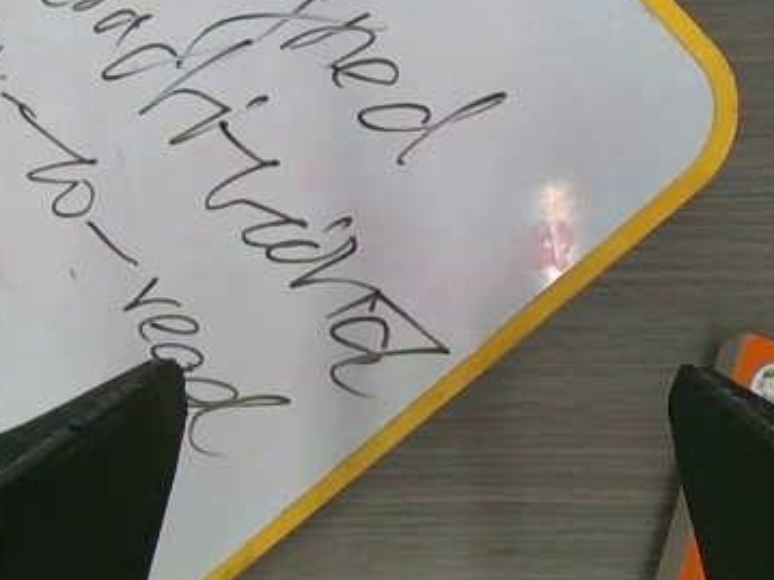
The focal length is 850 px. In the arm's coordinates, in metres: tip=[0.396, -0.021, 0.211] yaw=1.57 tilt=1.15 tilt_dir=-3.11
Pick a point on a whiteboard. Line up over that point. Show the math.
Whiteboard: pixel (251, 74)
Going straight down, the gripper lands at: (457, 456)
Error right in the image: about -0.061 m
Error up in the image: about 0.109 m
Image right, in the arm's axes = (cos(yaw), sin(yaw)) = (cos(1.57), sin(1.57)) = (0.001, 1.000)
Image up, in the arm's axes = (-sin(yaw), cos(yaw)) = (-1.000, 0.001)
Move = error right * image right + error up * image up = -0.061 * (0.001, 1.000) + 0.109 * (-1.000, 0.001) = (-0.109, -0.061) m
Goal = tip + move = (0.396, -0.021) + (-0.109, -0.061) = (0.287, -0.082) m
Length of the move = sqrt((-0.109)^2 + (-0.061)^2) = 0.125 m
Lined up already (within 0.02 m)? 0.125 >= 0.02, so no
